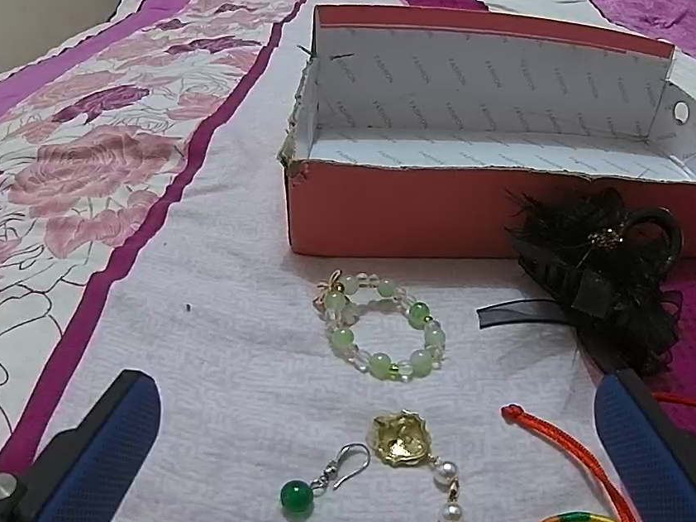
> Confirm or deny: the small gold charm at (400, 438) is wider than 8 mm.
Yes
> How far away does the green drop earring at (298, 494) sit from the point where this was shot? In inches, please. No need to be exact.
5 in
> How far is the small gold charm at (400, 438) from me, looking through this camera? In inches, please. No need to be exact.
6 in
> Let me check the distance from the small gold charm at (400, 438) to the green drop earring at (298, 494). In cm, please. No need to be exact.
4 cm
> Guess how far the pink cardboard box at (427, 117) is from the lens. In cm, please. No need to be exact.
36 cm
